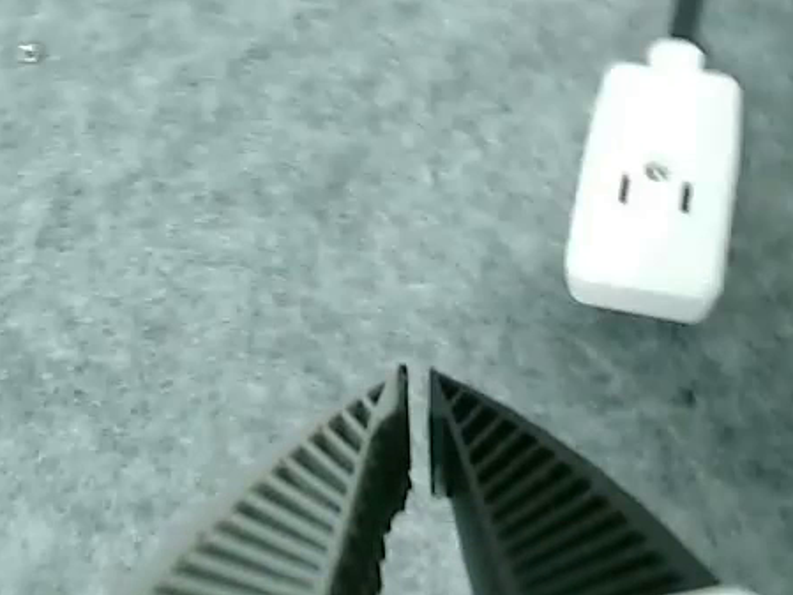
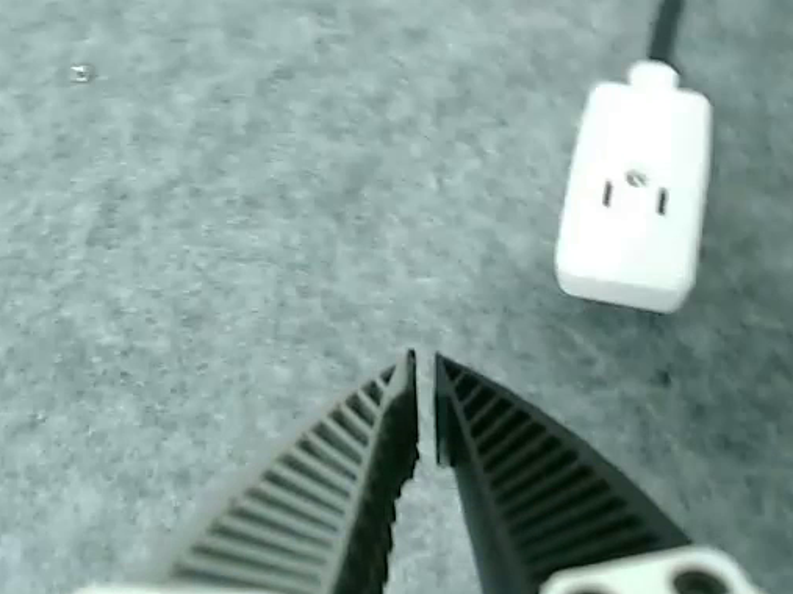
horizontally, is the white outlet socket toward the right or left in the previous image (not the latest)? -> right
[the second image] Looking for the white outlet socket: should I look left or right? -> right
